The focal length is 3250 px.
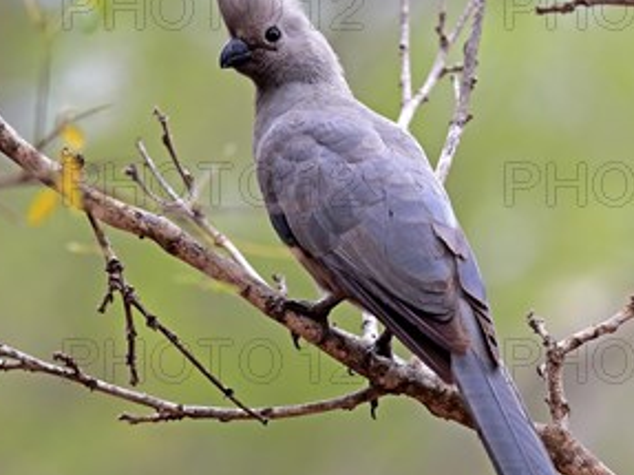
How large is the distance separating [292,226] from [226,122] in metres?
7.24

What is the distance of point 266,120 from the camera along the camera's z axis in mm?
10562

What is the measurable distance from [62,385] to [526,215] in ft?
9.83

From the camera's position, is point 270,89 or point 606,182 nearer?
point 270,89

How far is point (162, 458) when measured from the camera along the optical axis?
654 inches

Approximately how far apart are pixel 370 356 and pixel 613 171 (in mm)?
7626

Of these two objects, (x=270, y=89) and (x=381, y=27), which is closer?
(x=270, y=89)

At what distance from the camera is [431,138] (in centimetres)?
1538

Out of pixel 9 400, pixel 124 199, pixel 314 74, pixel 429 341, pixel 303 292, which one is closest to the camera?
pixel 124 199

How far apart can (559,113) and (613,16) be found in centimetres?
52

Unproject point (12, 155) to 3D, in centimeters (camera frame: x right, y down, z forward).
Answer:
(-62, -17, 660)

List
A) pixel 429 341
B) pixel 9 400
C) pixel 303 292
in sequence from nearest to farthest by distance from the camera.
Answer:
pixel 429 341, pixel 303 292, pixel 9 400

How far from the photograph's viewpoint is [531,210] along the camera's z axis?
15.3 m

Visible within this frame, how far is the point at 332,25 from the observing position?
53.7ft

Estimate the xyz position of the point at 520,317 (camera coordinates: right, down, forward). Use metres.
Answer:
(0.96, 0.38, 15.43)

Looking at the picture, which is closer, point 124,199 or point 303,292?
point 124,199

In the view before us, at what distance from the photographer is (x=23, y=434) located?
16.2 metres

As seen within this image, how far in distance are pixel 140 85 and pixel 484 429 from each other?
8.84 m

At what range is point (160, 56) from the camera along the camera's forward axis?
16260mm

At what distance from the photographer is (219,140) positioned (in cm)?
1618

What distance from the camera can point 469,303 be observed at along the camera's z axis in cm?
840

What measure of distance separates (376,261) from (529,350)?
311 inches

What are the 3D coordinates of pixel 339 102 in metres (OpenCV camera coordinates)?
(0.07, -0.43, 10.31)
